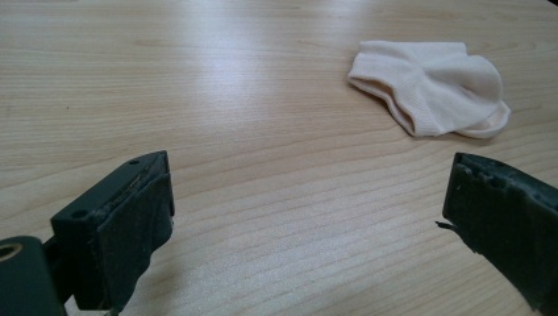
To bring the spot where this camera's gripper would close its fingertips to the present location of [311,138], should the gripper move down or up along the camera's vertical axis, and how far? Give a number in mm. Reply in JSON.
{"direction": "up", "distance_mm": 18}

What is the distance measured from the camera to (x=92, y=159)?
0.407ft

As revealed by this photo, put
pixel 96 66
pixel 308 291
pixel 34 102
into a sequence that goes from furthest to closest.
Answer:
pixel 96 66, pixel 34 102, pixel 308 291

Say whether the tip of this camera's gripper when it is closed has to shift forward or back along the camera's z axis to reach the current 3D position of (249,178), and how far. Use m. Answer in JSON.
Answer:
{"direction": "forward", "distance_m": 0.021}

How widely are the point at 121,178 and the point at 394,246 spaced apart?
0.371 ft

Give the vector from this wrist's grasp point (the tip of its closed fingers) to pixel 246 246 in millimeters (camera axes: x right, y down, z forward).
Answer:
(-23, 28, 1)

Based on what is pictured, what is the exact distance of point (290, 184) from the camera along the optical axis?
137 mm

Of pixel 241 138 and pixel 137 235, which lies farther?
pixel 241 138

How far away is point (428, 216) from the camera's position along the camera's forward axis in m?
0.143

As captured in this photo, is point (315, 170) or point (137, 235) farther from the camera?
point (315, 170)

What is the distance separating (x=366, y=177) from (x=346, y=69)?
9.9 cm

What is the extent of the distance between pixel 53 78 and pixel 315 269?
0.162 m

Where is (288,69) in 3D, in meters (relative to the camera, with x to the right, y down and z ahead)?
(0.007, -0.062, 0.198)

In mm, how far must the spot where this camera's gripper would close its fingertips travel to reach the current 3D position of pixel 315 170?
34

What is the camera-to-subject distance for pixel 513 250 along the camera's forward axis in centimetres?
6.6

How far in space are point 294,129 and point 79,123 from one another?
0.107 meters

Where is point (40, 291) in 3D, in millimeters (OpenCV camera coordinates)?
(-38, 21, 45)

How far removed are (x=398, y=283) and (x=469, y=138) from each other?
12.5 cm

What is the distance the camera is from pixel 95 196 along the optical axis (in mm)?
62

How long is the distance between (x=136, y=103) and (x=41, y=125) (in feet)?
0.136

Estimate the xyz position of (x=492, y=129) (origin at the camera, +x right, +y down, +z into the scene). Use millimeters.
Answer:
(138, -18, 183)

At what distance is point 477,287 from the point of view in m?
0.124

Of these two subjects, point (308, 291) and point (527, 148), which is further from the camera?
point (527, 148)

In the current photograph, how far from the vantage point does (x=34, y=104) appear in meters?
0.135

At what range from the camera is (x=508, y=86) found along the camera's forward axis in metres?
0.252

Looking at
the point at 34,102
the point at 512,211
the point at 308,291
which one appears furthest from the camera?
the point at 34,102

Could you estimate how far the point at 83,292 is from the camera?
5.9cm
